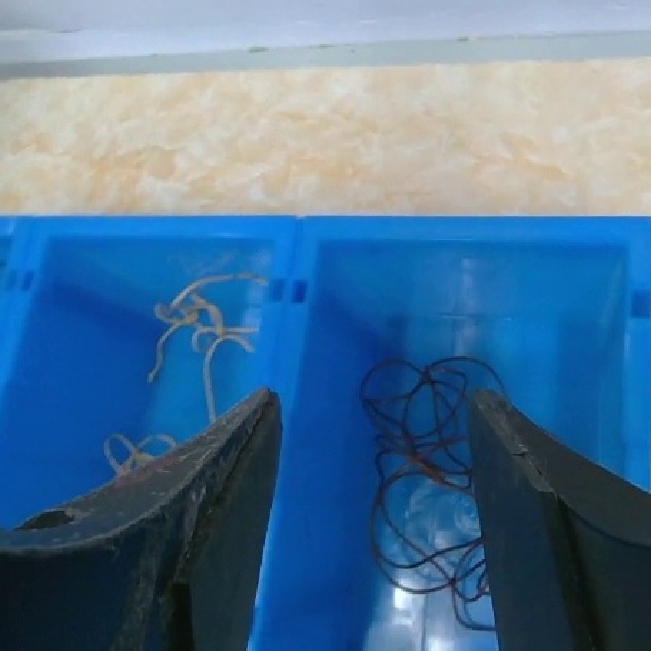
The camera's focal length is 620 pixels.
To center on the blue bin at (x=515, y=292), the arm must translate right.
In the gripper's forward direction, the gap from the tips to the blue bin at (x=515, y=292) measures 12.7 centimetres.
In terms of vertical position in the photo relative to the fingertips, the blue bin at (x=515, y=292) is further up.
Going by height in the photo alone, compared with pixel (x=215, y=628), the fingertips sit higher.
